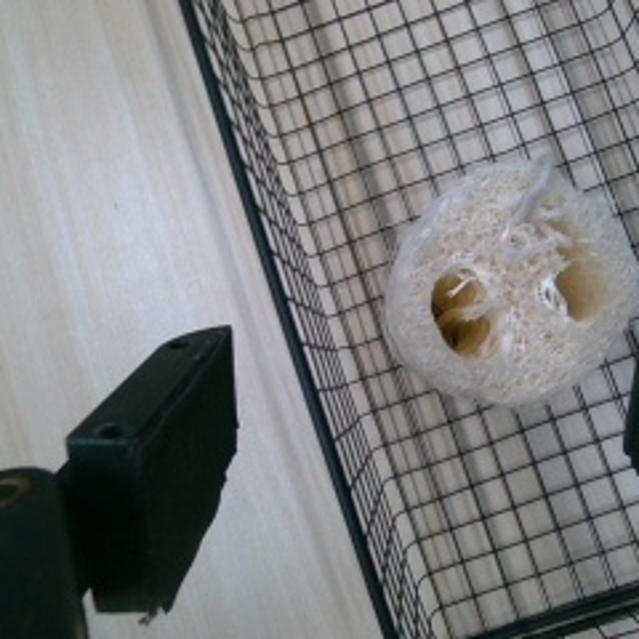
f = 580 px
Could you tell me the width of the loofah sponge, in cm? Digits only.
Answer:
5.9
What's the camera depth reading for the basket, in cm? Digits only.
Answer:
22.0
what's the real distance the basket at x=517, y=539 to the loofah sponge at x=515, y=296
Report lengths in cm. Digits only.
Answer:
11.7
